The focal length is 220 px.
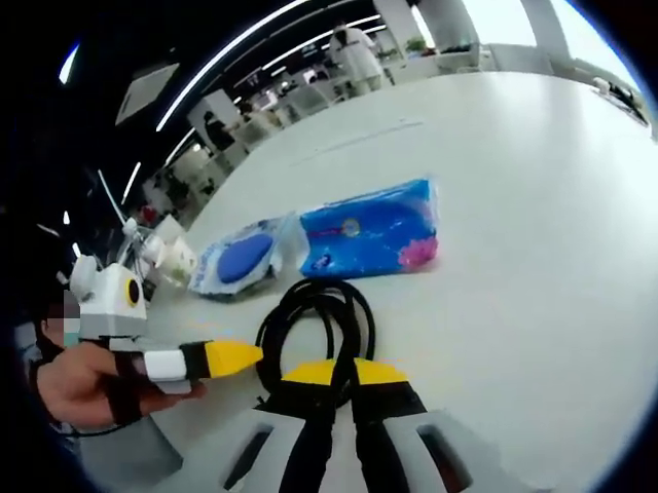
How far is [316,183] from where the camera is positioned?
0.338 meters

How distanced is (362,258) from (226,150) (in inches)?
134.81

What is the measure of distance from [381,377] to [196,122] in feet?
16.366

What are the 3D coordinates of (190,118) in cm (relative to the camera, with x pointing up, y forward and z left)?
(278.1, 297.9, 298.9)

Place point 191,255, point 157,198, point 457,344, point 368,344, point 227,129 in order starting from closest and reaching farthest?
point 457,344 → point 368,344 → point 191,255 → point 227,129 → point 157,198

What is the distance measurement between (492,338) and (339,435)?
0.385ft

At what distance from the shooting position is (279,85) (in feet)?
8.094

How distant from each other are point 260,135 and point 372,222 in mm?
2833

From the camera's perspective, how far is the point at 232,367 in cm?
13.1

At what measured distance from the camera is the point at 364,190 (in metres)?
0.263

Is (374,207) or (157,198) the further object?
(157,198)

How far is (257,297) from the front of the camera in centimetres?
22.9

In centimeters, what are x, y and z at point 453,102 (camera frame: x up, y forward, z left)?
(34.9, 35.0, -26.1)

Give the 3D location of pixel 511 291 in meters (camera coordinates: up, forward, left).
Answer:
(-0.024, 0.114, -0.119)

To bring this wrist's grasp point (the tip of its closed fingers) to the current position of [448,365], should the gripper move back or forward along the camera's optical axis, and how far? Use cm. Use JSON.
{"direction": "back", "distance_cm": 1.8}

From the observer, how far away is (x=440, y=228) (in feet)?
0.577

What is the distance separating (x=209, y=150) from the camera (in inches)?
135.59

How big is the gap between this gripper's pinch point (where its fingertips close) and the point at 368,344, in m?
0.013

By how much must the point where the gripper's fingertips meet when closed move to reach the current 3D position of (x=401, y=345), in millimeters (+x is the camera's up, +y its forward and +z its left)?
(-5, 5, -31)

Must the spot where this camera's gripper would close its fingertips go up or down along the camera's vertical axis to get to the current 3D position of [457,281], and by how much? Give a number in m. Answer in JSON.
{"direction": "up", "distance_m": 0.036}

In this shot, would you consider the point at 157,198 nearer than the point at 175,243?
No

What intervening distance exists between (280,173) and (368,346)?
0.444m

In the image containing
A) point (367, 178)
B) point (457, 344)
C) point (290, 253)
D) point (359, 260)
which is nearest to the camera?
point (457, 344)

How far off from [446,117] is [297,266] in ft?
1.222

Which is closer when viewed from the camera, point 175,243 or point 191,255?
point 175,243

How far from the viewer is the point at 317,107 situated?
2.220 m

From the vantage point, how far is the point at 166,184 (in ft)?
10.953
